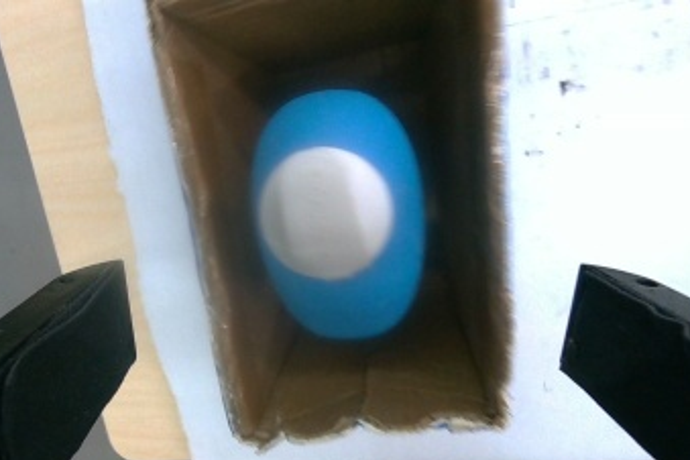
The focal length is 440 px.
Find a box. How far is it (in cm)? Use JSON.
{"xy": [249, 53], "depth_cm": 20.8}
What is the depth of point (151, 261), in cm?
34.2
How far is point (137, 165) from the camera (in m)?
0.328
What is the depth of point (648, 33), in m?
0.250
